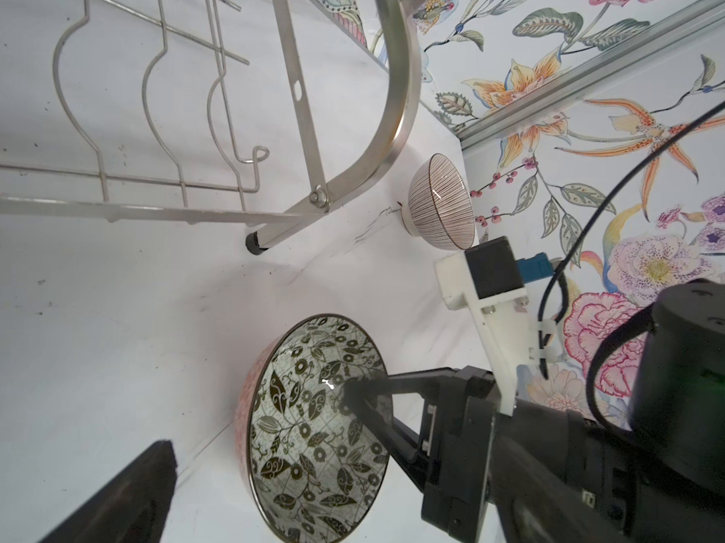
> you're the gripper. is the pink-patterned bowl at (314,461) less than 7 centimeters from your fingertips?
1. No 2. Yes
1. No
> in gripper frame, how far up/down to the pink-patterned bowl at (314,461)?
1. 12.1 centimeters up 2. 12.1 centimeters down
2. 12.1 centimeters down
